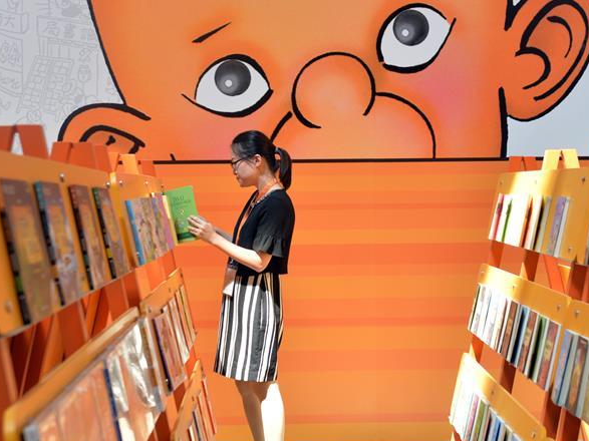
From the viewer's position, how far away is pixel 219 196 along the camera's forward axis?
4133 mm

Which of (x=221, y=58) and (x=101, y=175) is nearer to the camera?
(x=101, y=175)

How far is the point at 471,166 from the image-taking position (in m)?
4.09

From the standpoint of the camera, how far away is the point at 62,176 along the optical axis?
1.67m

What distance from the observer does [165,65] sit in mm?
4095

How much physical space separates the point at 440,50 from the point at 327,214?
3.36 ft

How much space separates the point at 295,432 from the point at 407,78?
6.30 feet

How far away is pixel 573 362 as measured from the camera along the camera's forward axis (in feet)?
6.99

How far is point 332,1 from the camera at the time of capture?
13.4ft

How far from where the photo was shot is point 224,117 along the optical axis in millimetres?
4103

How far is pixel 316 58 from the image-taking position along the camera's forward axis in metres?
4.08

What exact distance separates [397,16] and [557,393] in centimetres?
242

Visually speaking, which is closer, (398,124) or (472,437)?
(472,437)

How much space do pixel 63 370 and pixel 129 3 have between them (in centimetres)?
292

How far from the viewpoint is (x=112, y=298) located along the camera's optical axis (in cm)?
221

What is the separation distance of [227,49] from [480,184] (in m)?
1.47

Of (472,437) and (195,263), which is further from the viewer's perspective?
(195,263)

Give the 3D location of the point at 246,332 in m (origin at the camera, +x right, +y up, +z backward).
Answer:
(-0.20, -0.47, -3.40)

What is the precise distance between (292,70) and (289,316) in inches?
49.8

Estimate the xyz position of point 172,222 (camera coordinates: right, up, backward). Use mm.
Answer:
(-477, -5, -3154)

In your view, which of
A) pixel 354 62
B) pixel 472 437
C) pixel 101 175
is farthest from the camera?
pixel 354 62

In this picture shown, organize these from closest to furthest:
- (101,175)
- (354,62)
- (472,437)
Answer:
(101,175), (472,437), (354,62)

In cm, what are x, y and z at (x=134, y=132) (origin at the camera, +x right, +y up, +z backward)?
(-81, 45, -411)
